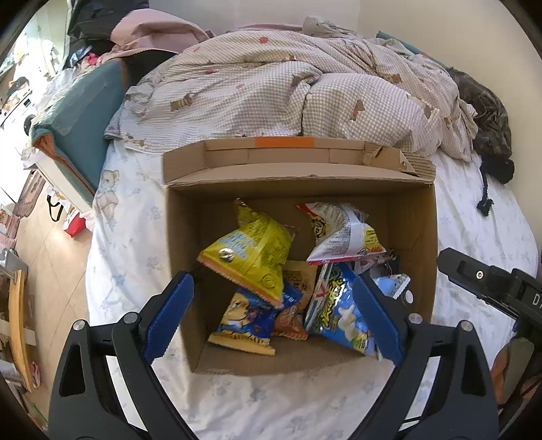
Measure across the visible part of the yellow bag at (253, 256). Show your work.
Actual size ≈ 7.6 cm
Edge pixels: (237, 284), (275, 220)
Size in pixels = √((275 − 237)² + (284 − 220)²) = 74 px
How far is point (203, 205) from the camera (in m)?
0.26
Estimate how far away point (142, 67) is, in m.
0.51
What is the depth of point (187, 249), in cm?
19.9
